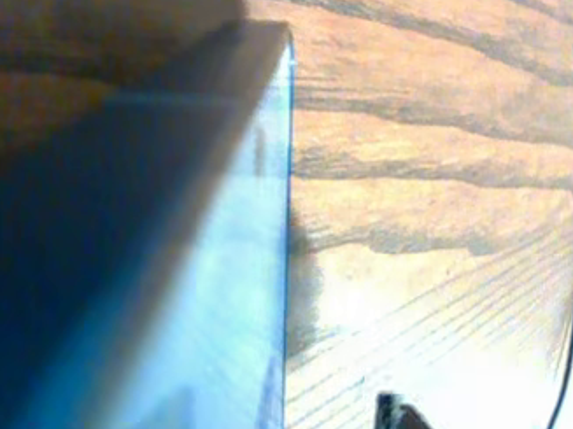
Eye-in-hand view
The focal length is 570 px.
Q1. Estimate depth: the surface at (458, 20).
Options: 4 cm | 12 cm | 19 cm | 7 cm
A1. 12 cm

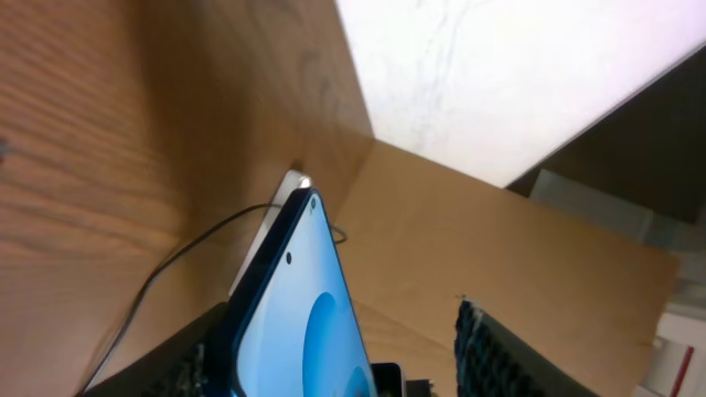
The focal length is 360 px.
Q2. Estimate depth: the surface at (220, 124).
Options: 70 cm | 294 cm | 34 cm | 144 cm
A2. 34 cm

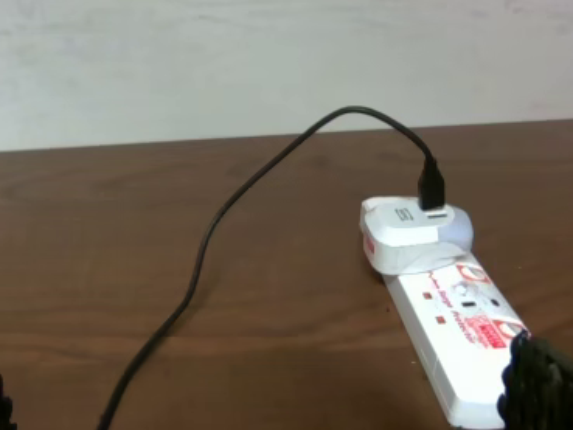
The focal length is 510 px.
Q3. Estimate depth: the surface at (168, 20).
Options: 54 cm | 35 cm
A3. 54 cm

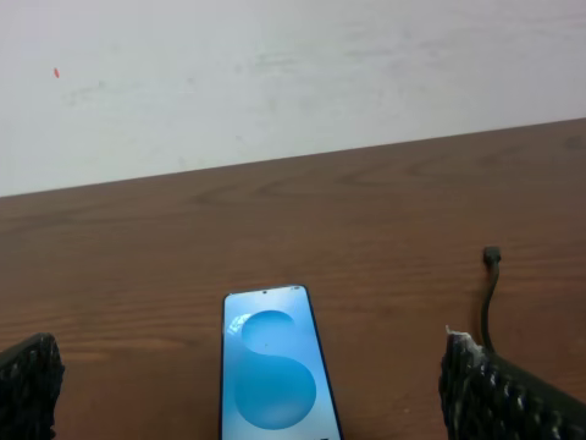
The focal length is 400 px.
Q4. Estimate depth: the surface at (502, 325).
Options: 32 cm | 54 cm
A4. 32 cm

